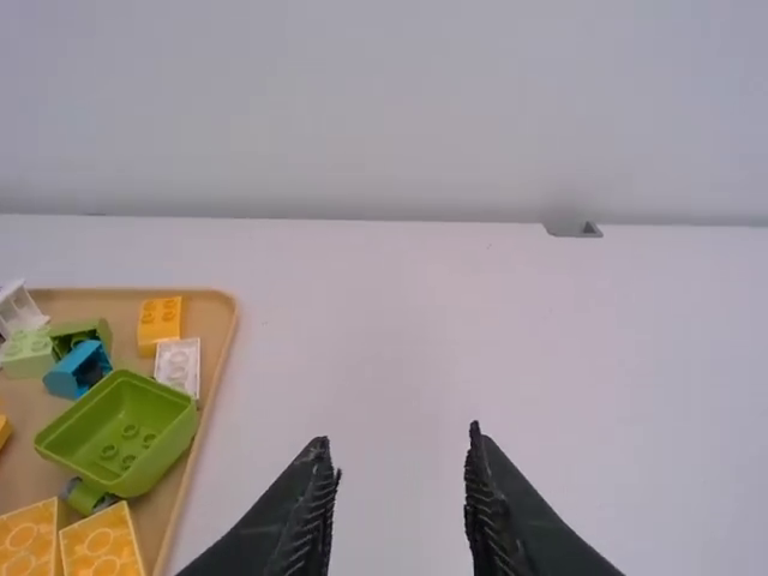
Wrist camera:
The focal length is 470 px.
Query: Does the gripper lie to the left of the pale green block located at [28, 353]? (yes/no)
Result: no
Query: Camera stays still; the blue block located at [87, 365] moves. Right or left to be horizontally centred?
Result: right
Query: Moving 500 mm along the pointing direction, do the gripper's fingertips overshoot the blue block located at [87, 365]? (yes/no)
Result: yes
